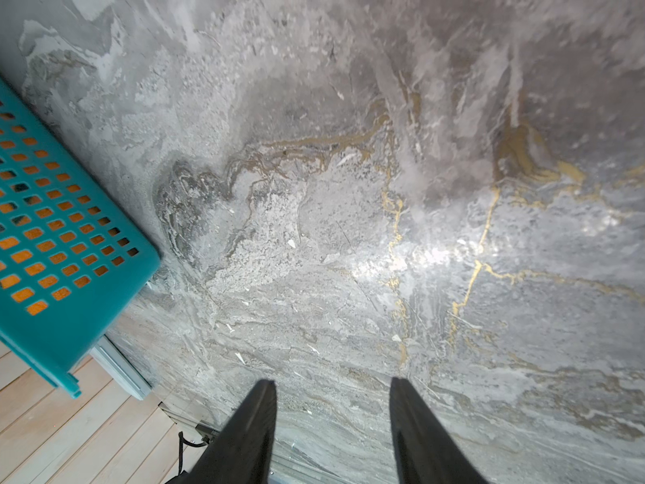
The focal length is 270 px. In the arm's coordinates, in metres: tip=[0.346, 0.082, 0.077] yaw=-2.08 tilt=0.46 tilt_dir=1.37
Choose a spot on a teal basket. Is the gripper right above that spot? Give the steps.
Teal basket: at (59, 261)
Going straight down, the gripper lands at: (394, 273)
Offset right in the image ≈ -0.233 m
Offset up in the image ≈ -0.029 m (measured in the arm's xy plane; from this camera angle, the point appears above the landing spot)
Image right, in the arm's axes = (cos(yaw), sin(yaw)) = (cos(-2.08), sin(-2.08)) = (-0.487, -0.873)
Image up, in the arm's axes = (-sin(yaw), cos(yaw)) = (0.873, -0.487)
Move = offset right × image right + offset up × image up = -0.233 × (-0.487, -0.873) + (-0.029) × (0.873, -0.487) = (0.088, 0.218) m
Target = tip + move = (0.346, 0.082) + (0.088, 0.218) = (0.434, 0.300) m
Length of the move = √(0.088² + 0.218²) = 0.235 m
Lined up (within 0.02 m)? 0.235 ≥ 0.02, so no
